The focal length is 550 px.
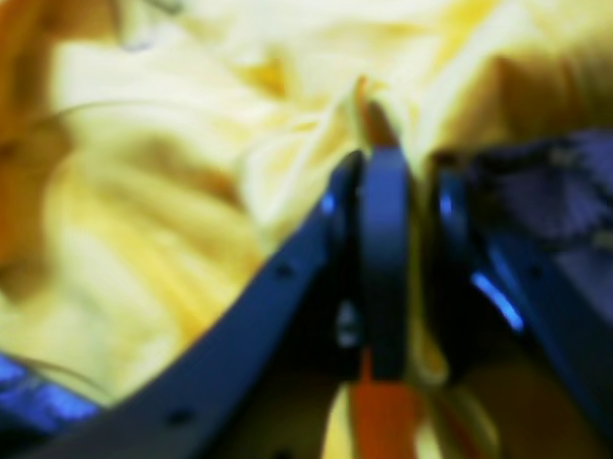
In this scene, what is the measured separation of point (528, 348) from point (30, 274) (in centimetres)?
22.5

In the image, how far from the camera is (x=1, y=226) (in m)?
0.251

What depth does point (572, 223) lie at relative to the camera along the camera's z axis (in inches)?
6.33

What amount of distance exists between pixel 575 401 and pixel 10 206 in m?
0.247

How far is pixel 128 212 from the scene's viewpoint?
0.227 meters

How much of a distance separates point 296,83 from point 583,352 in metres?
0.160

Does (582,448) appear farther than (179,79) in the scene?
No

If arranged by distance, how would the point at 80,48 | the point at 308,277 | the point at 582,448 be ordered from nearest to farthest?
the point at 582,448, the point at 308,277, the point at 80,48

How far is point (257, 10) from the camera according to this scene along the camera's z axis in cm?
21.3

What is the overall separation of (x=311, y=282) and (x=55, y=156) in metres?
0.192

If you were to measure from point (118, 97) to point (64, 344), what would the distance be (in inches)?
3.84

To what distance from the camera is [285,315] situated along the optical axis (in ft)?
0.245

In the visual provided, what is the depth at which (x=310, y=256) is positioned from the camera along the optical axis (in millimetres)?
87

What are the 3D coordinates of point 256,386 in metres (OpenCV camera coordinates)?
(-0.005, 0.018, 0.065)

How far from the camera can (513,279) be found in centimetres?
7.4

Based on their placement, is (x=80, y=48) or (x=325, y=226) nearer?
(x=325, y=226)

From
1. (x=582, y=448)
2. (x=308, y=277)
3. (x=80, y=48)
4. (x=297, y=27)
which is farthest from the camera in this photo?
(x=80, y=48)

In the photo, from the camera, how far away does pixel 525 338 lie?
0.221ft

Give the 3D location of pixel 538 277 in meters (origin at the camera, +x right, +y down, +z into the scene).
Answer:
(0.033, 0.007, 0.075)

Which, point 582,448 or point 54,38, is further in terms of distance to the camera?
point 54,38

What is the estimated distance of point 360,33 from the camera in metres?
0.190

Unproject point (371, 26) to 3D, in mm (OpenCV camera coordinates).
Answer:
(23, -70, 189)

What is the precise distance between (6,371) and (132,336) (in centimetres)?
8.1
